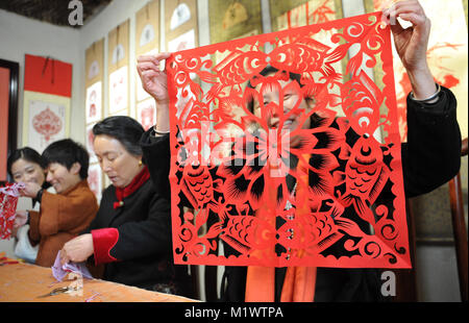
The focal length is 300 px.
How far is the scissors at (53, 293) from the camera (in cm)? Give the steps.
Opposite edges: (37, 297), (68, 289)
Physical size across the line of sight ≈ 8.4 cm
Apparent size = √((68 − 37)² + (297 − 289)²) = 32 px
Depth = focal length × physical size ÷ apparent size = 300 × 8.4 ÷ 32 = 78.8 cm
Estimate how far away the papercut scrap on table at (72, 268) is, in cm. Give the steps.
Opposite edges: (54, 260), (92, 278)
Physical size across the line of sight ≈ 12.6 cm
Apparent size = √((92 − 54)² + (278 − 260)²) = 42 px
Depth = focal length × physical size ÷ apparent size = 300 × 12.6 ÷ 42 = 90.0 cm
